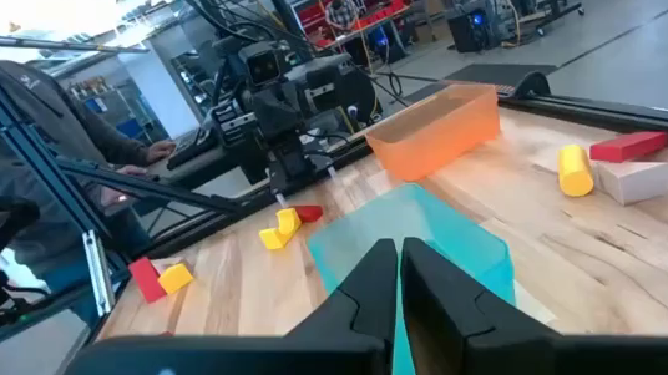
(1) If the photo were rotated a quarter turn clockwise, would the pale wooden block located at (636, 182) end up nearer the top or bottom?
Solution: bottom
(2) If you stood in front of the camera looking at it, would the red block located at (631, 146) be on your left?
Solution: yes
